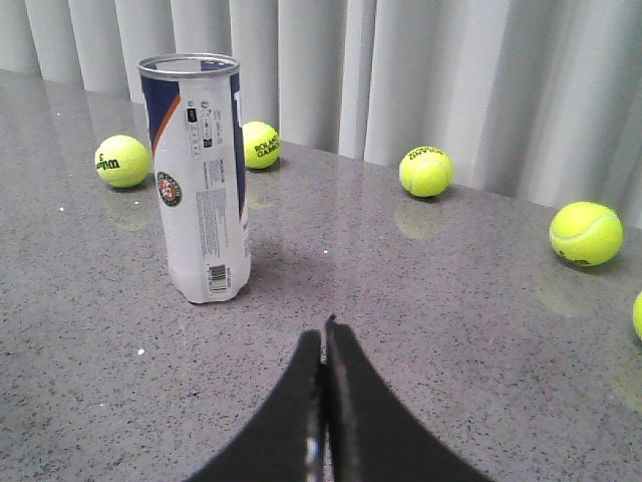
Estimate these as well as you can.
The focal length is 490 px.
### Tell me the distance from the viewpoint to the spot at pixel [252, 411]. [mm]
352 mm

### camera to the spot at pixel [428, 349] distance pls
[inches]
16.2 in

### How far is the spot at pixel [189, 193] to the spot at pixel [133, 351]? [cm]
13.4 cm

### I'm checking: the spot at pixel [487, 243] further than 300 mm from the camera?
yes

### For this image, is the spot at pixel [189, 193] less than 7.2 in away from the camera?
no

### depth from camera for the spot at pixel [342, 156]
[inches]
30.8 in

